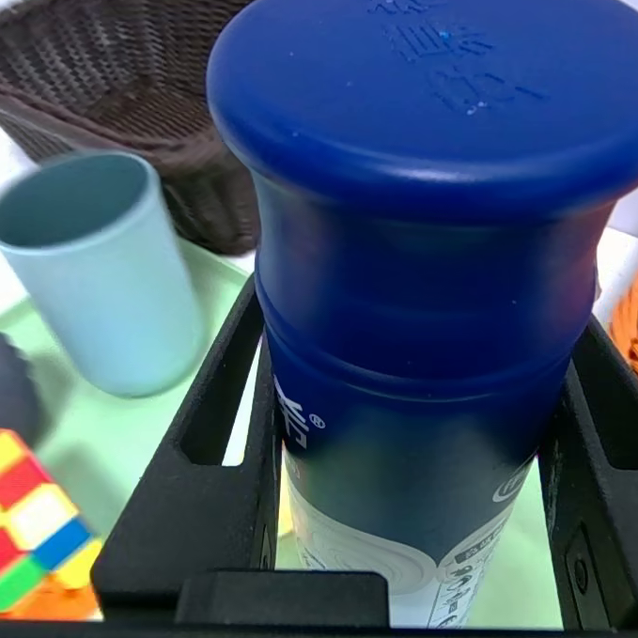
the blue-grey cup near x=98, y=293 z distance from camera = 254mm
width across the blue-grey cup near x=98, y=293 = 67mm
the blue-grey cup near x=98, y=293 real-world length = 119mm
